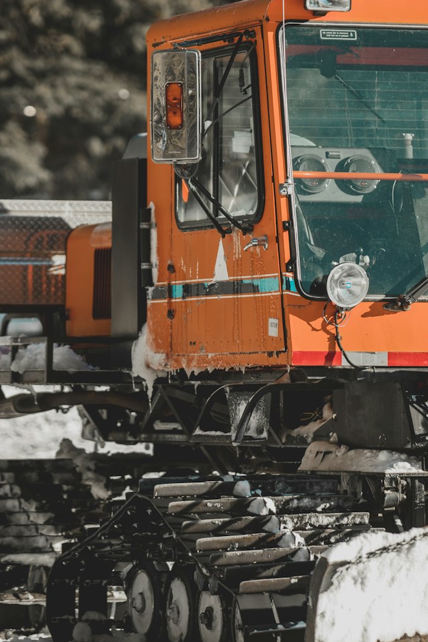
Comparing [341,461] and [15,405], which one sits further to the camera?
[15,405]

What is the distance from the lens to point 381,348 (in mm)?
14041

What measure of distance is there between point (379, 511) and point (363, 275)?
1208mm

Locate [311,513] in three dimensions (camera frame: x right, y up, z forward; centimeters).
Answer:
(47, -92, 1381)

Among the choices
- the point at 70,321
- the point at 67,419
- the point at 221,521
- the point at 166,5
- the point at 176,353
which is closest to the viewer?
the point at 221,521

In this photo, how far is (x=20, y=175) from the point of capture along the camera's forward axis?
58.4 metres

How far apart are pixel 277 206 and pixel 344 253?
0.42 metres

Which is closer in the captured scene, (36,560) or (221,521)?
(221,521)

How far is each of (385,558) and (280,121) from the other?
3.67m

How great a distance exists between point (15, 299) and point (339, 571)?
8.49 m

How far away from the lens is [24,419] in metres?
35.0

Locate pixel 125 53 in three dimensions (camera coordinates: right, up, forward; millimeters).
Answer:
(-1939, 5839, 62813)

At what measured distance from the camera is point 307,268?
14.2m

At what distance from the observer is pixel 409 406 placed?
1389 centimetres

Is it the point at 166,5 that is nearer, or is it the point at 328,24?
the point at 328,24

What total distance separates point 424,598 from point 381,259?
3.37 m

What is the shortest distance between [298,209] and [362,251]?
39cm

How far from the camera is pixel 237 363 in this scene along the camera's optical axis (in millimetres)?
14760

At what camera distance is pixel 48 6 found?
58.7 m

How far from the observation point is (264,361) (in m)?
14.3

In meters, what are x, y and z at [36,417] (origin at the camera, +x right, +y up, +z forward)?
(-2.17, -1.18, 35.29)

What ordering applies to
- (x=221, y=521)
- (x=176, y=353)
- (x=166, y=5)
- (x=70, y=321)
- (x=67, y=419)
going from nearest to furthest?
1. (x=221, y=521)
2. (x=176, y=353)
3. (x=70, y=321)
4. (x=67, y=419)
5. (x=166, y=5)

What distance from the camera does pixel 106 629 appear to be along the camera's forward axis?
1559 cm
